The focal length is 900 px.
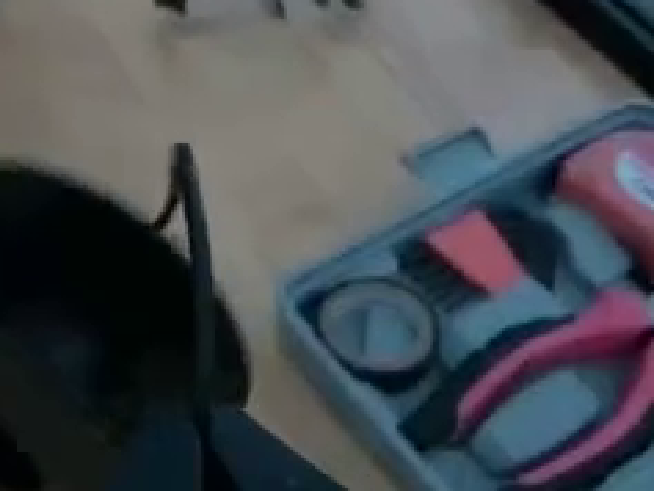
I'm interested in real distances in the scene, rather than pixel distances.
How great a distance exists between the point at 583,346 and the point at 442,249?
2.35 inches

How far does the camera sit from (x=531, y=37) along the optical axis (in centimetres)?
48.2

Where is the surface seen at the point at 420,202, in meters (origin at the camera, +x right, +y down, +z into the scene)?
(0.033, -0.016, 0.360)

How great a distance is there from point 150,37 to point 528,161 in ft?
0.601

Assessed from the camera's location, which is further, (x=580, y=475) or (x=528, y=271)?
(x=528, y=271)

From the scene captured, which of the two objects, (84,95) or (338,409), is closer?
(338,409)

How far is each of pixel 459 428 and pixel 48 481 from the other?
0.191 meters

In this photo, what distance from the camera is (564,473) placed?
0.302 meters

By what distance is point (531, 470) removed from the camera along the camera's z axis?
0.307 m

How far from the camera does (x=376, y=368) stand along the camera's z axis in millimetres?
314

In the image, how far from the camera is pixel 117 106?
40.2 cm

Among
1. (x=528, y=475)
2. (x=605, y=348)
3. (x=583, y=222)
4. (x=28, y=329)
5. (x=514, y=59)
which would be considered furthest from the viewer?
(x=514, y=59)

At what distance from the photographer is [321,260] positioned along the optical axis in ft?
1.094

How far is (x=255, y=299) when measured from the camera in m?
0.349

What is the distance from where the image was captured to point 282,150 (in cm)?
40.3

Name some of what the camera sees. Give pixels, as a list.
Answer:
- wire (202, 299)

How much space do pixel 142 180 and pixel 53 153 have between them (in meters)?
0.042

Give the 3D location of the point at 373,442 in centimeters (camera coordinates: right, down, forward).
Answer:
(1.4, 6.6, 30.7)
